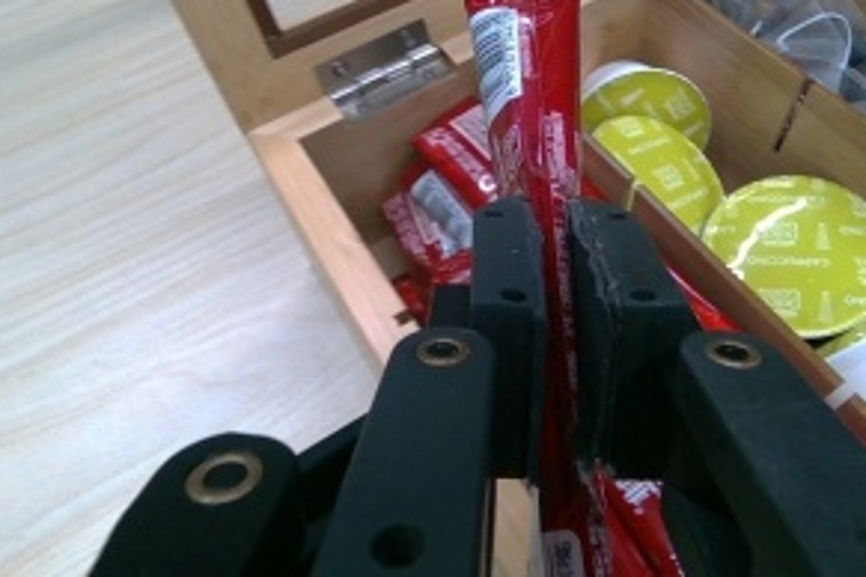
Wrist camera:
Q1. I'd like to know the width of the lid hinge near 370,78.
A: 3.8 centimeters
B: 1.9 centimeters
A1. B

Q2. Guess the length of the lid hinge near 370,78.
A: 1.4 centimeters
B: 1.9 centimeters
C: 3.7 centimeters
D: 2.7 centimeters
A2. C

